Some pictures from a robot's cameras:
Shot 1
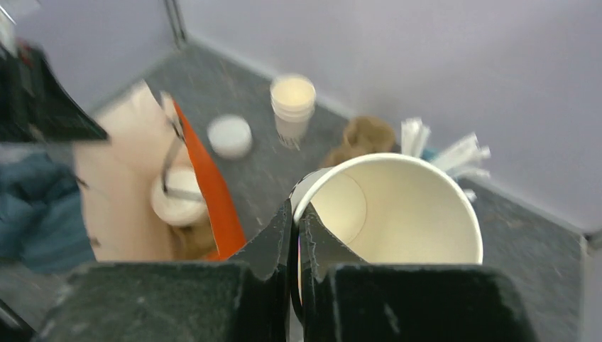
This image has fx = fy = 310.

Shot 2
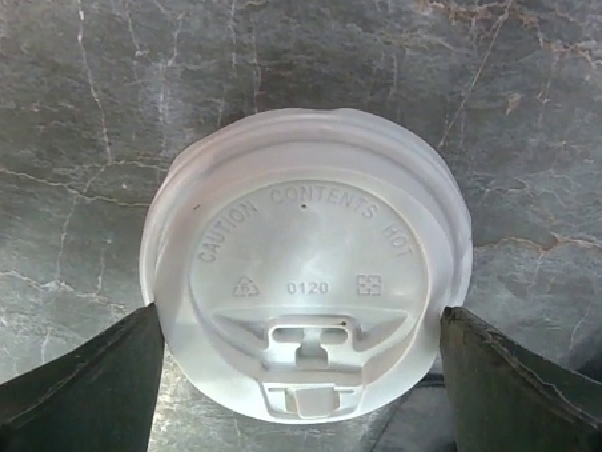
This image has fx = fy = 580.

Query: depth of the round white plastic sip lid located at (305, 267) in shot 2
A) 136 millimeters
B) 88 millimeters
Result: A
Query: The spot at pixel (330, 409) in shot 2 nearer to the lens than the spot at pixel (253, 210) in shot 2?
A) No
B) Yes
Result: A
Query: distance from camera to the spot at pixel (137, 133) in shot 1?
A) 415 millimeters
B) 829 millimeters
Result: A
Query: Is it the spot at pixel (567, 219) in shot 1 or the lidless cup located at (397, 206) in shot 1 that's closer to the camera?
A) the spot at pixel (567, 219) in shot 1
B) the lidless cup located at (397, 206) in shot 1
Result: B
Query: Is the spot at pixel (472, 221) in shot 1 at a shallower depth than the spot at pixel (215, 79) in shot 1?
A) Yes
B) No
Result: A
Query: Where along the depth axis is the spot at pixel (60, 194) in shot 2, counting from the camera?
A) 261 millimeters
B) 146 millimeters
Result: B
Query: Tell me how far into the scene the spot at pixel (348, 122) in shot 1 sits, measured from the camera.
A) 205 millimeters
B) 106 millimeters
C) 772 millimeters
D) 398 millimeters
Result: C
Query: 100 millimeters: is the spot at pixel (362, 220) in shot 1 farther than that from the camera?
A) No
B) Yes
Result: B
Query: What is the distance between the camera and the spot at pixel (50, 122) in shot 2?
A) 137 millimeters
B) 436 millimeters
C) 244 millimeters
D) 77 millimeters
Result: A
